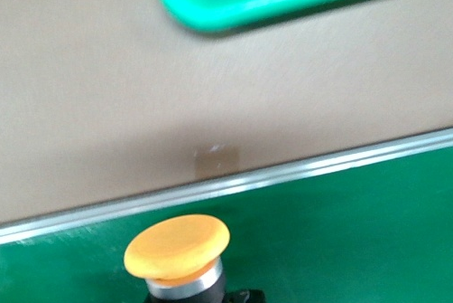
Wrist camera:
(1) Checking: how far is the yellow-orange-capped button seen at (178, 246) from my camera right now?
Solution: Approximately 13.3 cm
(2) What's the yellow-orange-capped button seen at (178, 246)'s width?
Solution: Approximately 4.1 cm
